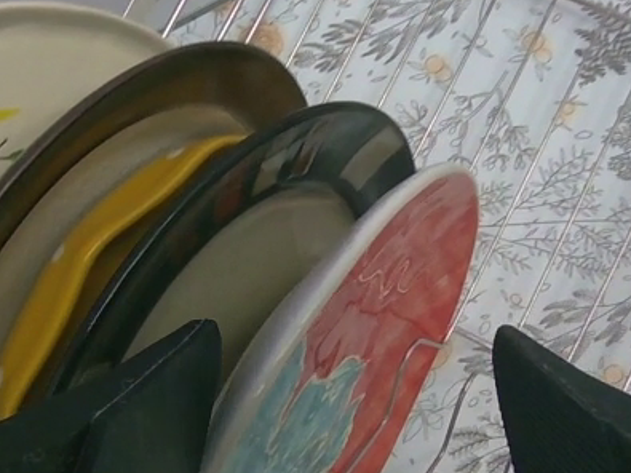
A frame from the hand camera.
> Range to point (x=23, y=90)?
~240 millimetres
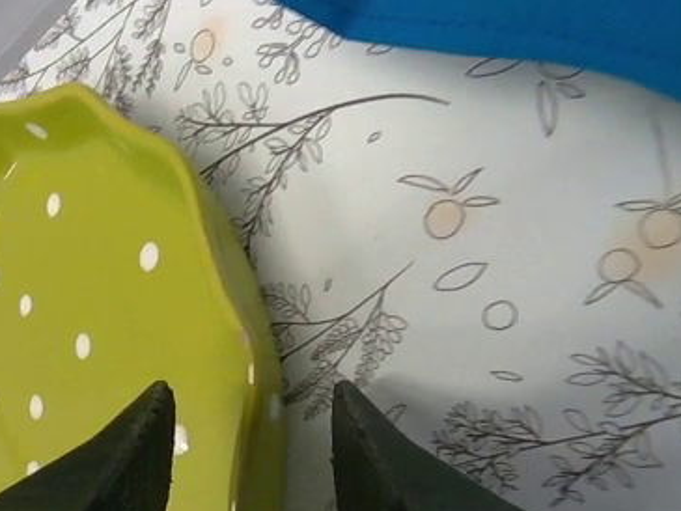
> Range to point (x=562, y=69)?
~140 millimetres
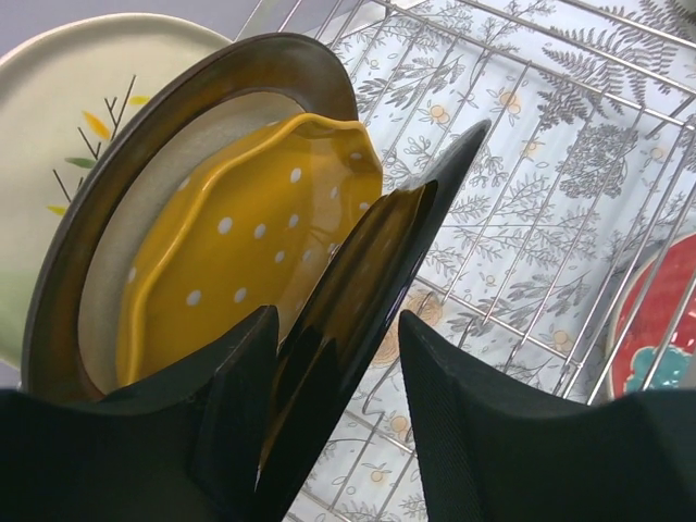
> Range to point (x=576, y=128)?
~337 millimetres
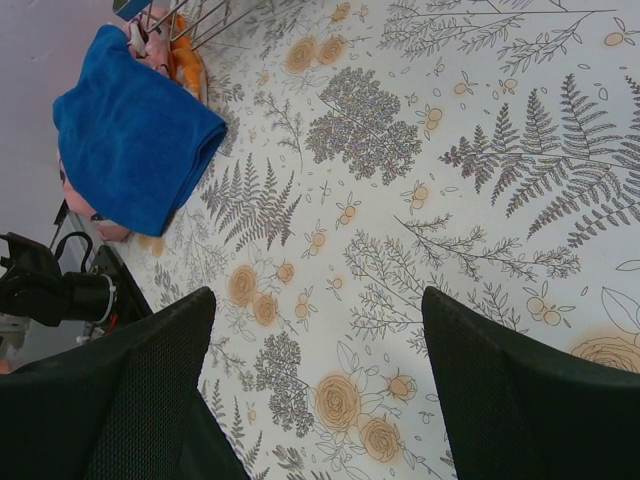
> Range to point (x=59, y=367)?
~74 millimetres
